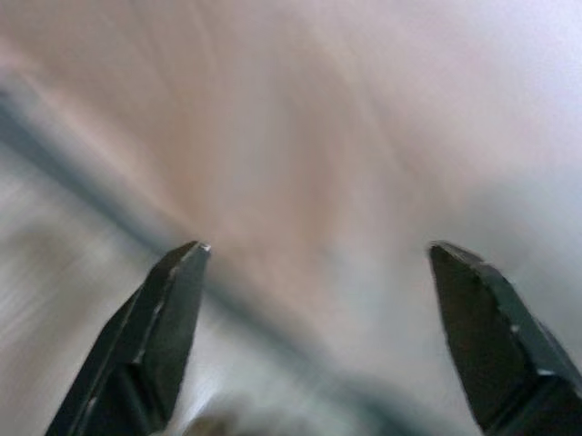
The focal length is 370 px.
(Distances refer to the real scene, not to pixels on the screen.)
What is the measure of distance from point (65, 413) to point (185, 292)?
0.03 metres

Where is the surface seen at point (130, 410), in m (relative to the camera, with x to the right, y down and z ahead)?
(-0.031, 0.037, 0.069)

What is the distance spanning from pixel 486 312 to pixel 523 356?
13 mm

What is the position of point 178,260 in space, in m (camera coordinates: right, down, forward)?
(-0.029, 0.011, 0.091)

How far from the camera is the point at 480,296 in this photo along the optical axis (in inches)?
3.29

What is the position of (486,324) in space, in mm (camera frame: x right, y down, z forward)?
(42, 24, 80)

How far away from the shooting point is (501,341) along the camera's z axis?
0.245ft

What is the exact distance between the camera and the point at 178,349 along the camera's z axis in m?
0.08

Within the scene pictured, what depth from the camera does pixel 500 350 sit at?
7.5 cm

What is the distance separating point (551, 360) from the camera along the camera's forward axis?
0.219ft

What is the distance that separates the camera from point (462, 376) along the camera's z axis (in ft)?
0.29

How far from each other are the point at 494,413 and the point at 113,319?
8.1cm

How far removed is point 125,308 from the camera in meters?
0.08

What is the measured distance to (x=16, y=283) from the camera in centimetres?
43.4

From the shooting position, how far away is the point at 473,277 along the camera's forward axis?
88 mm
